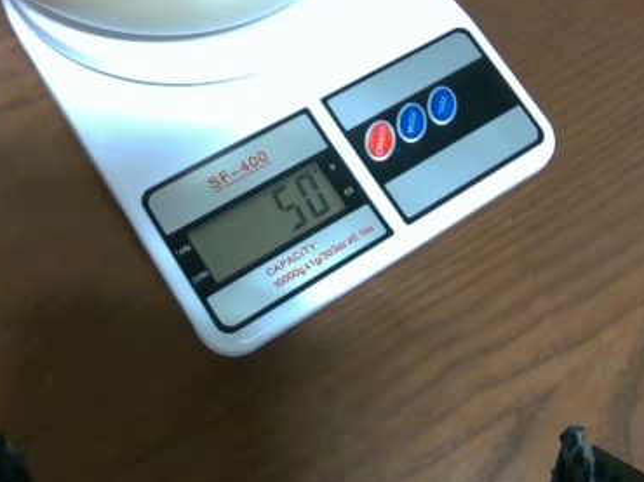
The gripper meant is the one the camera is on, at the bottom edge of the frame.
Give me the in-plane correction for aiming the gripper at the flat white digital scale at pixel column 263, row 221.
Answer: Left: 0.009 m and up: 0.006 m
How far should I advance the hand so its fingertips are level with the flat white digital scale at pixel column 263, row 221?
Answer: 0.106 m
